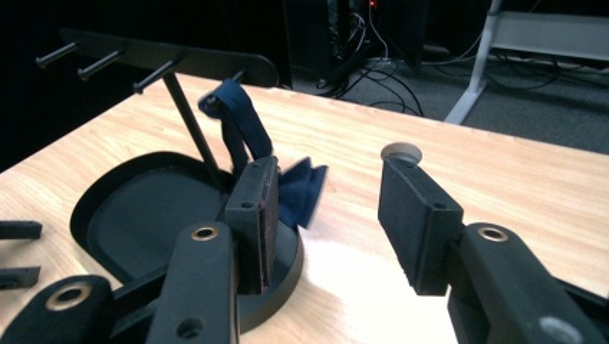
Query: Tell which is farther away: the point at (75, 111) or the point at (296, 278). Format: JSON
Result: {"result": "point at (75, 111)"}
Query: How far into the scene is the point at (559, 181), counting from the camera? (Unit: millimeters) No need to be exact. Format: JSON
Result: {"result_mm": 324}
Query: Quick one: the point at (349, 79) or the point at (173, 89), which is farther out from the camera? Format: JSON
Result: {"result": "point at (349, 79)"}
Query: Depth to the point at (414, 89), please. (Unit: millimeters) No need to be exact. Format: JSON
Result: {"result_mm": 1640}
